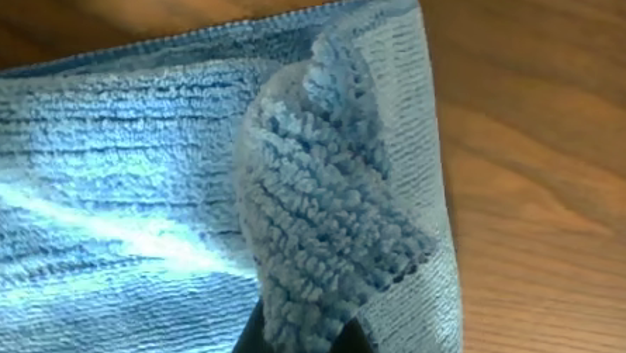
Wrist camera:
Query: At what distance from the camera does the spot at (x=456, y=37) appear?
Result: 16.5 centimeters
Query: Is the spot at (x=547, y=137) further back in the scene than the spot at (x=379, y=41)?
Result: Yes
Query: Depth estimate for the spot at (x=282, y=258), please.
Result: 8.0 centimeters
